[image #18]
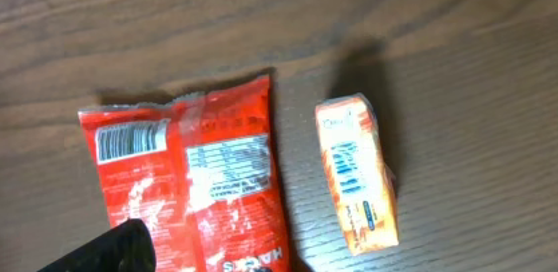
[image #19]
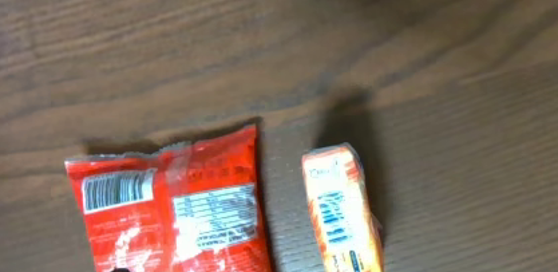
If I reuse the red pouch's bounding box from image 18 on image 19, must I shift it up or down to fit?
Down
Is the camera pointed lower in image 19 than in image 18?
No
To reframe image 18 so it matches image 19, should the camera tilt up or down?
Up
